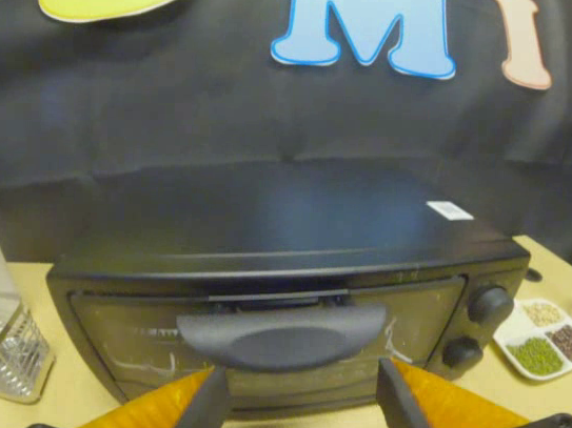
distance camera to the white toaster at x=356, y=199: Not visible
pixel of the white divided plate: x=548, y=341
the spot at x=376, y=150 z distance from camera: 0.567 meters
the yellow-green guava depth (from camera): Not in the image
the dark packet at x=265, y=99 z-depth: No dark packet in this image
